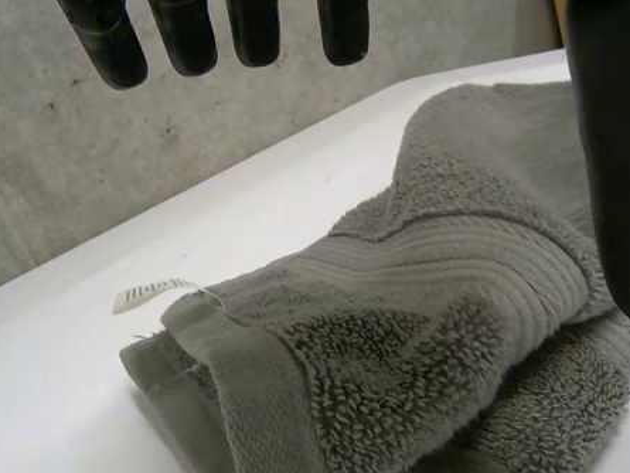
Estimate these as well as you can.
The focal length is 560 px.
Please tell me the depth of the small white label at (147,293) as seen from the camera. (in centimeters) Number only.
39.4

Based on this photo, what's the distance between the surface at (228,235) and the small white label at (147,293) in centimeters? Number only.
10.7

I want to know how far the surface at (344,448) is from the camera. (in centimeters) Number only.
13.6

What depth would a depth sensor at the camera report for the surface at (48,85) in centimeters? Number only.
63.4

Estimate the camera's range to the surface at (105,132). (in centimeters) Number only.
67.4

